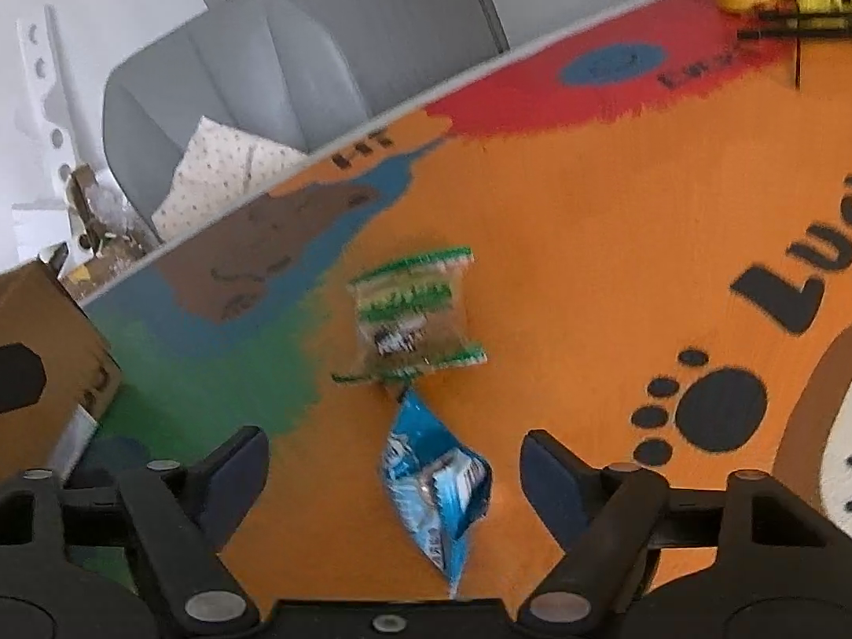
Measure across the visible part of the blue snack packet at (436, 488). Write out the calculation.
True span ≈ 3.2 cm
Edge pixels: (398, 516), (481, 456)
Apparent span = sqrt((481 - 398)^2 + (516 - 456)^2) = 102 px
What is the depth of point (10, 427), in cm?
25.6
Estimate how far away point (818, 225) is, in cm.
20.9
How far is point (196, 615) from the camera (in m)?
0.054
